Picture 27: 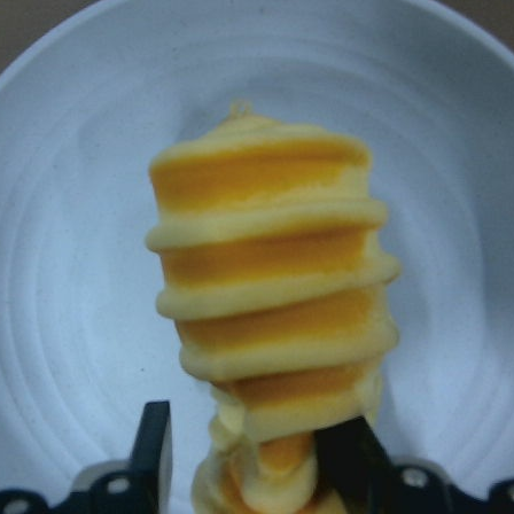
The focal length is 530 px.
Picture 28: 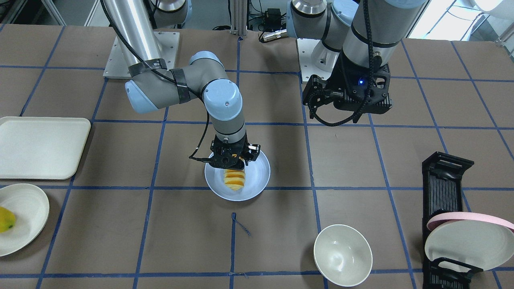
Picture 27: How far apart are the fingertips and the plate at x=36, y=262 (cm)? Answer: ~8.6 cm.
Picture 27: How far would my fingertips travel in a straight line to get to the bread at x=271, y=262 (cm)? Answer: ~6.5 cm.
